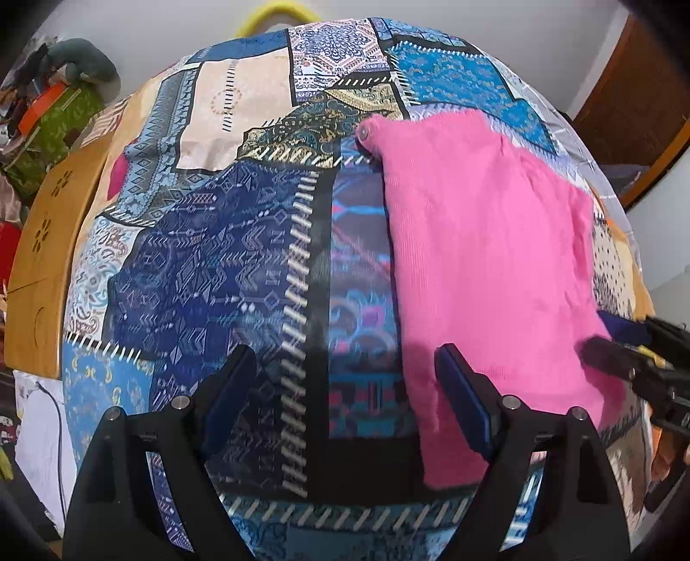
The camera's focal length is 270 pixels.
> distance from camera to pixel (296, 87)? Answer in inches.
approximately 12.4 inches
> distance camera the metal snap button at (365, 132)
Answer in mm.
approximately 212 millimeters
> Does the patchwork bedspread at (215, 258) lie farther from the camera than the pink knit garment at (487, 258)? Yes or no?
yes
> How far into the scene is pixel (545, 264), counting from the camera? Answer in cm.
approximately 14.4 centimeters
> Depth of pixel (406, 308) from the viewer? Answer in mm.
approximately 133 millimeters
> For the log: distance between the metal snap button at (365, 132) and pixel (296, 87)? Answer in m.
approximately 0.206 meters
